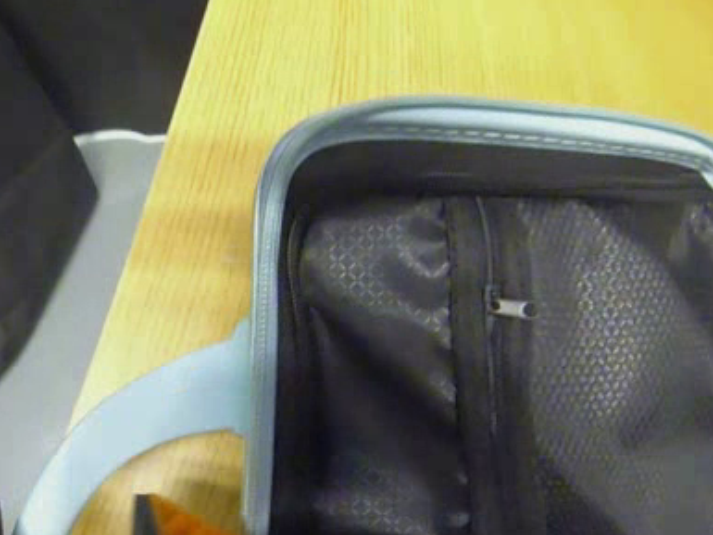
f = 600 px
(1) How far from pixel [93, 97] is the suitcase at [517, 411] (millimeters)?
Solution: Roughly 790 millimeters in a straight line.
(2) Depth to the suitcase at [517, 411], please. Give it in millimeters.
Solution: It's 184 millimeters away.
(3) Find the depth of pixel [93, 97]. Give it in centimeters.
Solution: Close to 76.4 centimeters.
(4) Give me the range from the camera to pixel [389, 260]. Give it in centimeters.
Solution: About 18.1 centimeters.
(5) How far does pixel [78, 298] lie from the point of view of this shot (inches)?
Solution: 33.6 inches.
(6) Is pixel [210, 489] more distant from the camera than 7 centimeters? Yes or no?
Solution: yes
